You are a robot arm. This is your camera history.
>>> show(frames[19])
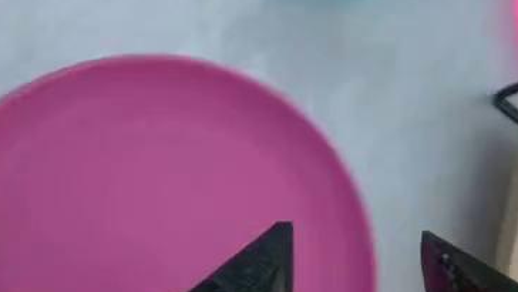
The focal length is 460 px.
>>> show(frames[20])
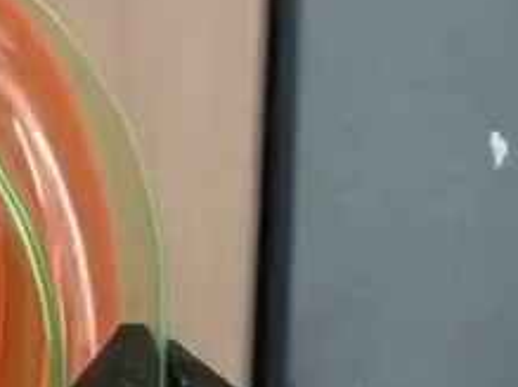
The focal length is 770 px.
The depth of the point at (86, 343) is 13.7 cm.
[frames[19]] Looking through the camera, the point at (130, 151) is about 22.7 cm away.
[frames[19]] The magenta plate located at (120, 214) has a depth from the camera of 21.9 cm.
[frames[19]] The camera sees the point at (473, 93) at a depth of 31.9 cm.
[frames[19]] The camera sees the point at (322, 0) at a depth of 28.9 cm.
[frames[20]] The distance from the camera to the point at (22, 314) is 13.1 cm.
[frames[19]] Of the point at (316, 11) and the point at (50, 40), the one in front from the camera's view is the point at (50, 40).
